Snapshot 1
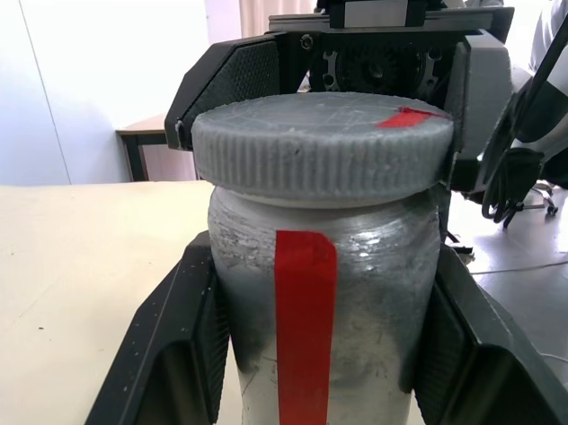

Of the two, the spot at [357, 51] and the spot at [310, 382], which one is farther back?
the spot at [357, 51]
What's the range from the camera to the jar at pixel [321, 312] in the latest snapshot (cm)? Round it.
about 6 cm
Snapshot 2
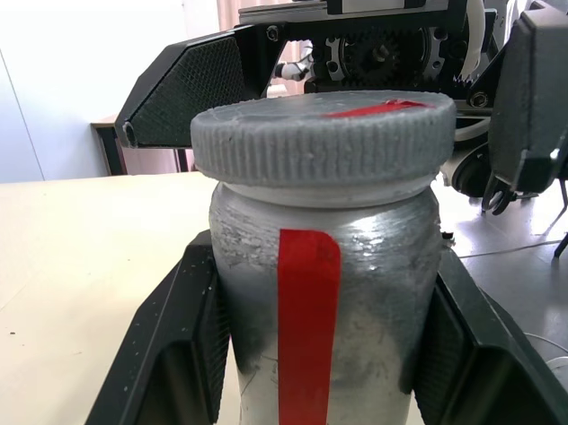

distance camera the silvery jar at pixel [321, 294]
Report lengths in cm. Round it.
about 6 cm
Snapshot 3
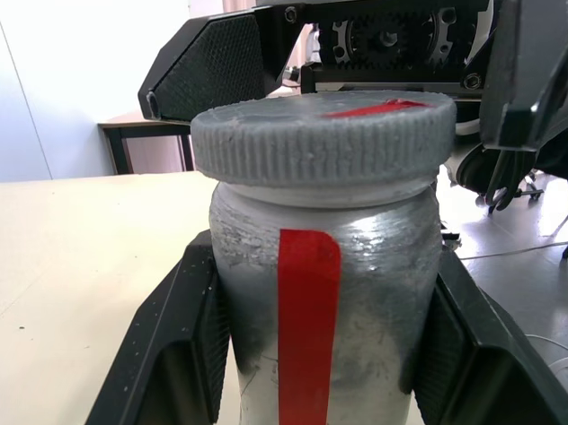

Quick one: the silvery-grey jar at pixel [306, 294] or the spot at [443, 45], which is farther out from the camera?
the spot at [443, 45]
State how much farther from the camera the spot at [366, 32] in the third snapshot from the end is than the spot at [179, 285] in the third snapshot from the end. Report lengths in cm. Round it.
about 4 cm
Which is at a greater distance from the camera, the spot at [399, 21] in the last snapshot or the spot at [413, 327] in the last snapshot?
the spot at [399, 21] in the last snapshot
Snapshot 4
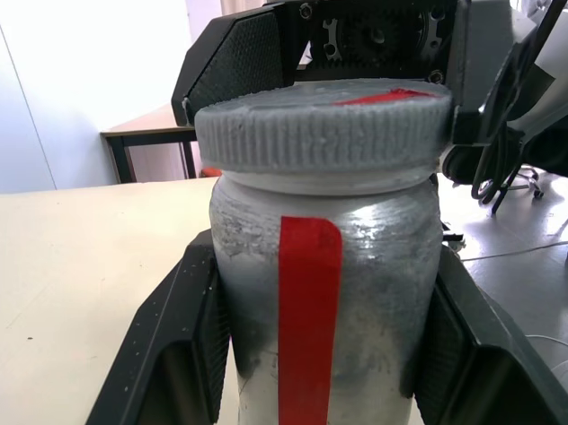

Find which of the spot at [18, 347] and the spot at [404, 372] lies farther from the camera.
the spot at [18, 347]
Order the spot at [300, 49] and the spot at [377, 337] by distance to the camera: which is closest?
the spot at [377, 337]
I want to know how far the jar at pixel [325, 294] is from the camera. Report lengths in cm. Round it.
about 6 cm
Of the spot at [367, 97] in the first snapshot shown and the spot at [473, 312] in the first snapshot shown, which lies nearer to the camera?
the spot at [473, 312] in the first snapshot shown
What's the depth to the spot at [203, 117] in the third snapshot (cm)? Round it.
about 6 cm
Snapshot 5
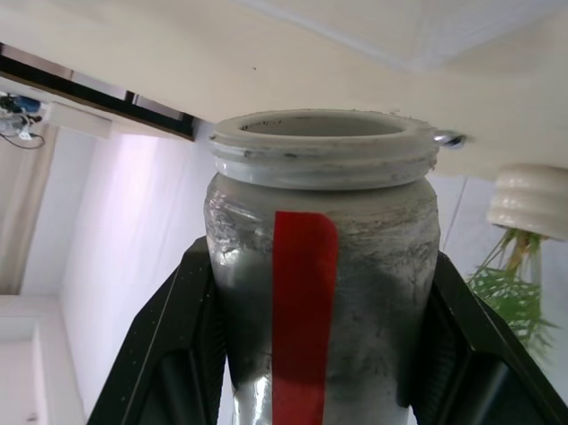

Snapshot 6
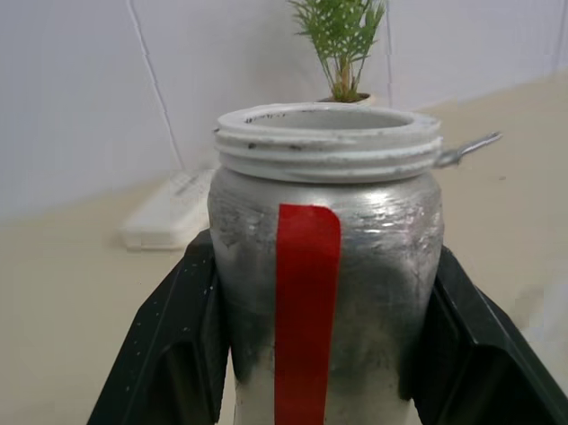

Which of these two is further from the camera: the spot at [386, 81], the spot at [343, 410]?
the spot at [386, 81]
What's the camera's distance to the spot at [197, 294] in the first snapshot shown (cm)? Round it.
about 7 cm
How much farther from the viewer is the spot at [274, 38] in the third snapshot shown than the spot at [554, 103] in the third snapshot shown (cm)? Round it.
about 5 cm
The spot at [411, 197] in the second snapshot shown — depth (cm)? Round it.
about 6 cm
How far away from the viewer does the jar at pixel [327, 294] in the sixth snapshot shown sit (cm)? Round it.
about 6 cm
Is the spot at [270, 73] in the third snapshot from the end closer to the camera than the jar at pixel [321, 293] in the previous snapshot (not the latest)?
no
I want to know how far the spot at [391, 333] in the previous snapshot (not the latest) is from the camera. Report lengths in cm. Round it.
about 6 cm
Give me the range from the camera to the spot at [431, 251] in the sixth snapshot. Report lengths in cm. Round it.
about 6 cm
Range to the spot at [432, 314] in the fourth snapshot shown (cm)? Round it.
about 7 cm
